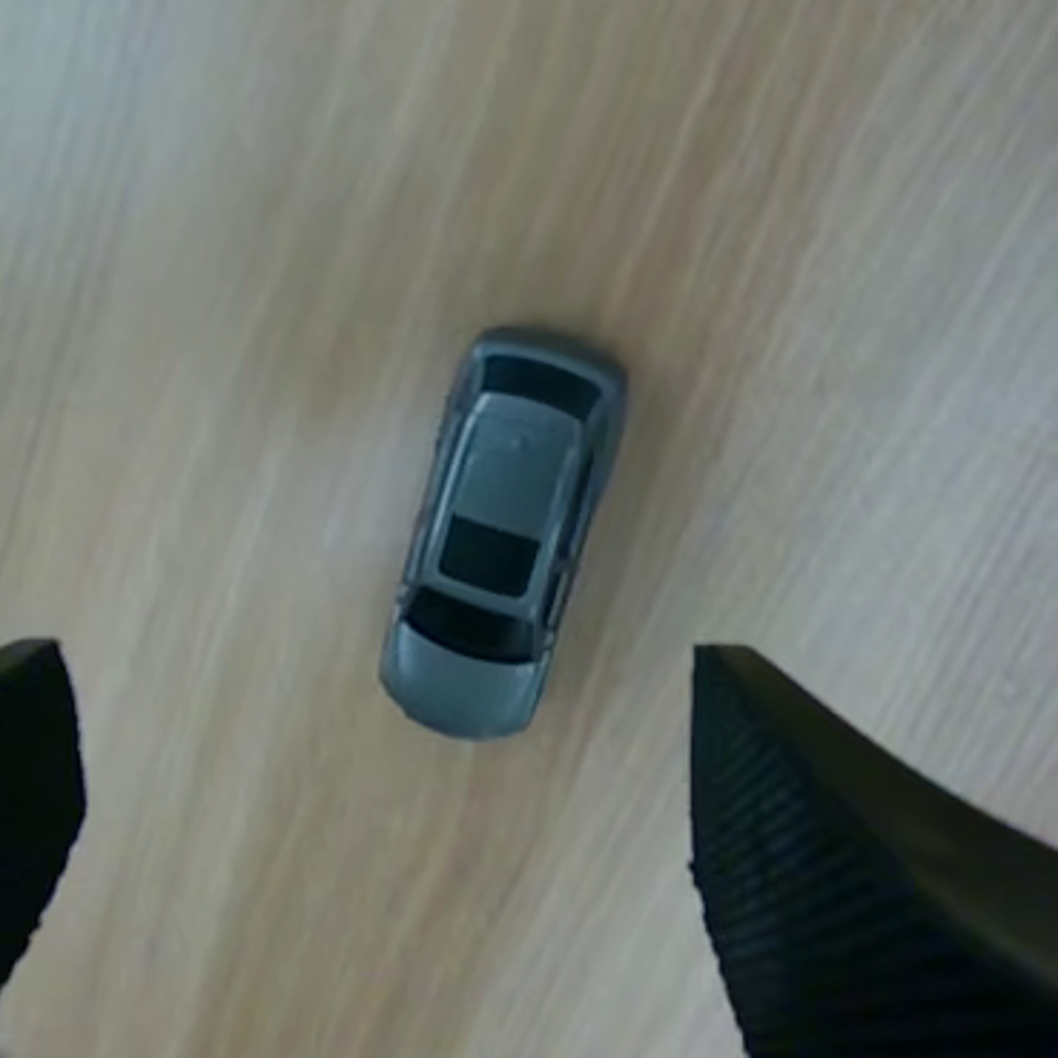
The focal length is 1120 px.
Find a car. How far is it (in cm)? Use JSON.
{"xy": [506, 531], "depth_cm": 16.5}
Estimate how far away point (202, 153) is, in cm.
17.6
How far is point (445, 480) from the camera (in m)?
0.166
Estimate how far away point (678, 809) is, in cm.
19.8
